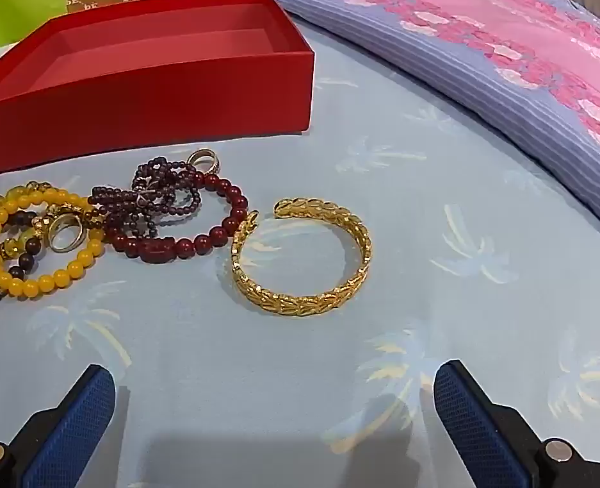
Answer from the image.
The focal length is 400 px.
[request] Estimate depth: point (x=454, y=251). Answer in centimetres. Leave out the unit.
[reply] 17.1
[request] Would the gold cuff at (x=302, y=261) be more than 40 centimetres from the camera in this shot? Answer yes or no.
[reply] No.
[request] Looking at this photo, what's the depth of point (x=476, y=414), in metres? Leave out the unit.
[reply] 0.085
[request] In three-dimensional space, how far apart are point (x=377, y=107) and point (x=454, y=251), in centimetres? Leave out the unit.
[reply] 13.7
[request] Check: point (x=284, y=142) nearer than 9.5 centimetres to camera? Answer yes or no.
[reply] No.
